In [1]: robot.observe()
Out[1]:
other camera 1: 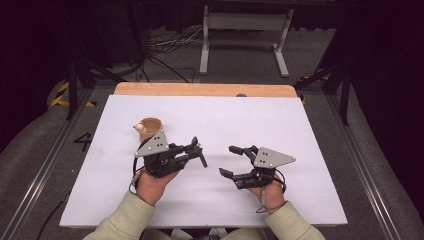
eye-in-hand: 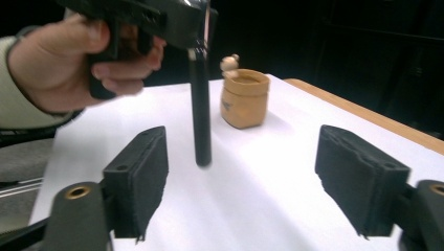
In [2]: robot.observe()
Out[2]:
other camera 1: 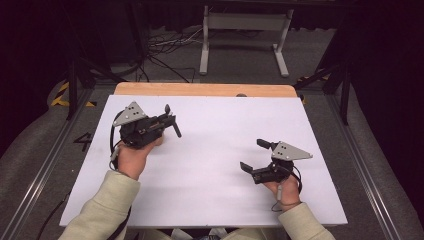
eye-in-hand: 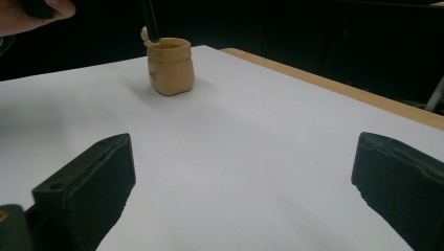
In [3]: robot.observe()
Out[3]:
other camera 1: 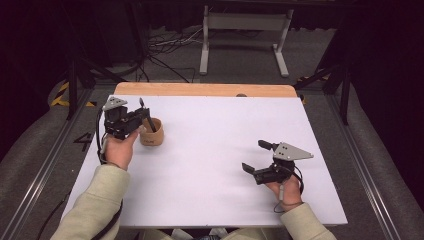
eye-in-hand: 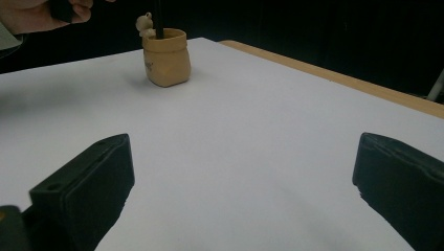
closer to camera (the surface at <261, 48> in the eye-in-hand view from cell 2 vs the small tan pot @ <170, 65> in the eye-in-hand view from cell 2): The small tan pot @ <170, 65> in the eye-in-hand view from cell 2.
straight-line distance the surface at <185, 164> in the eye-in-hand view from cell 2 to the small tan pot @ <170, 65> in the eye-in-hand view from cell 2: 18 centimetres.
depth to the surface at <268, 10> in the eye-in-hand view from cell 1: 113 centimetres.
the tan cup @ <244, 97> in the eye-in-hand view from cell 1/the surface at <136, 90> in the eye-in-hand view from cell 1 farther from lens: The tan cup @ <244, 97> in the eye-in-hand view from cell 1.
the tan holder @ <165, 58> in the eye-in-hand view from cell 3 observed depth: 35 centimetres.
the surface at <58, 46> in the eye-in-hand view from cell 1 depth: 18 centimetres.
